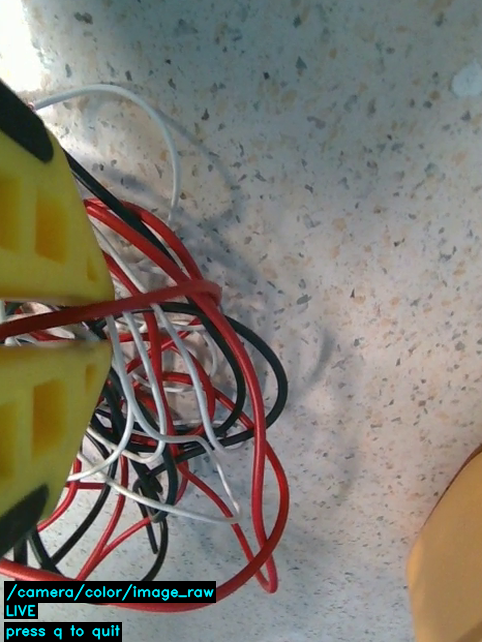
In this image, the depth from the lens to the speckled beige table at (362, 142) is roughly 10.6 cm.
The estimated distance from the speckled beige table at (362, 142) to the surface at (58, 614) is 39.7 cm.
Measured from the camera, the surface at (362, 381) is 15.3 cm away.
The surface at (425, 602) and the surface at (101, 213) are 19.8 cm apart.
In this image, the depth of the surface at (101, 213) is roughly 11.3 cm.
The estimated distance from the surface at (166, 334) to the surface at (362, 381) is 7.6 cm.
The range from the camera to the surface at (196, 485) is 20.2 cm.
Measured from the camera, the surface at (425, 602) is 17.0 cm away.
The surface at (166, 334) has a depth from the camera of 14.3 cm.
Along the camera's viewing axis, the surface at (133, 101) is 10.5 cm out.
